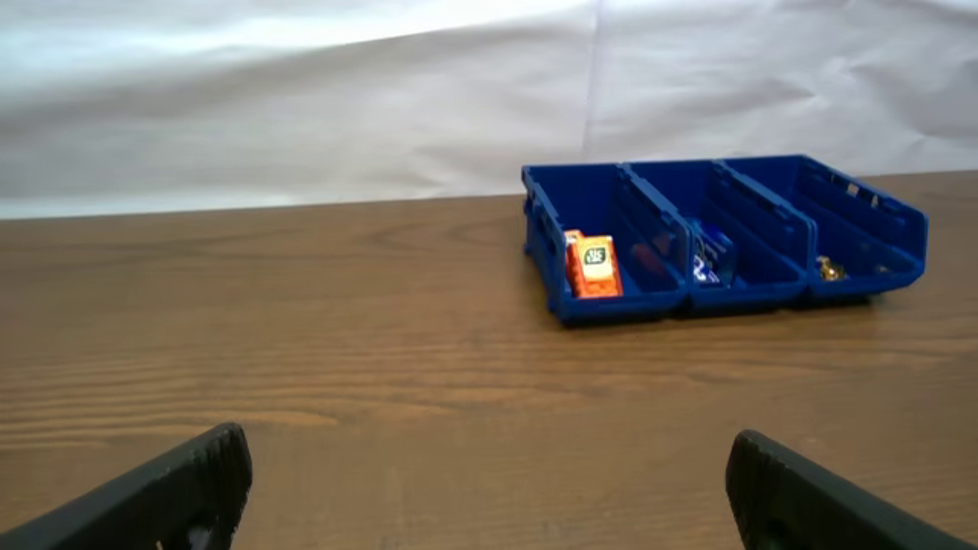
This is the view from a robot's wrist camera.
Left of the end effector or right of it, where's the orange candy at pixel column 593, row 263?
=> Right
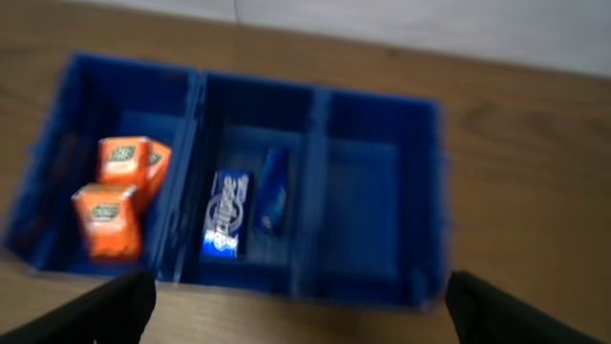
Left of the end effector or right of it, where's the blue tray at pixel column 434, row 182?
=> Right
